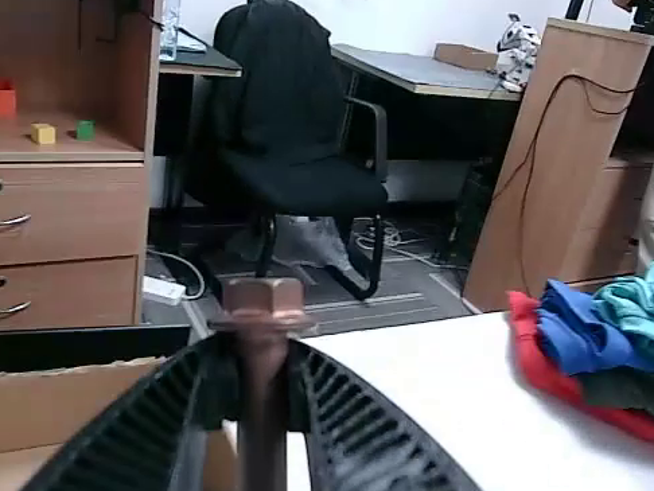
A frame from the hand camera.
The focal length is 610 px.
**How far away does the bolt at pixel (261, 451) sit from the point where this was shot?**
5.0 in

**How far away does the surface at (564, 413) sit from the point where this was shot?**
17.8 in

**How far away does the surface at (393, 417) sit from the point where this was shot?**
4.1 in

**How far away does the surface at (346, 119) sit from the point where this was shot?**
85.2 in

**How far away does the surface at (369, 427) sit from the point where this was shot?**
4.0 in

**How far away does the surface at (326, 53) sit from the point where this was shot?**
78.7 in

